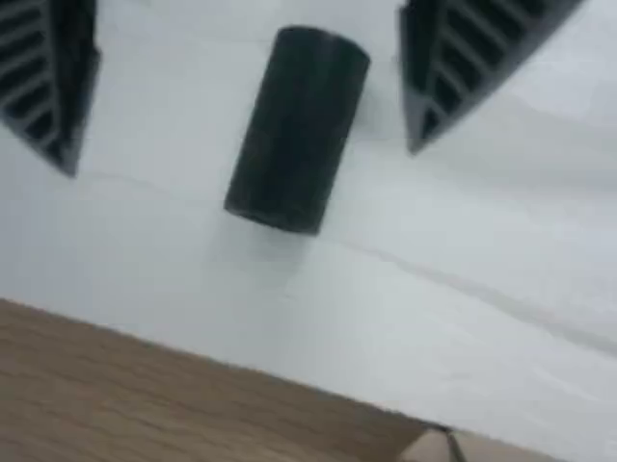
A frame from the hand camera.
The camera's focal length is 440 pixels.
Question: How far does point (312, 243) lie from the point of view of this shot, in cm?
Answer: Approx. 17.6 cm.

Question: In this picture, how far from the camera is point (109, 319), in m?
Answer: Approx. 0.182 m.

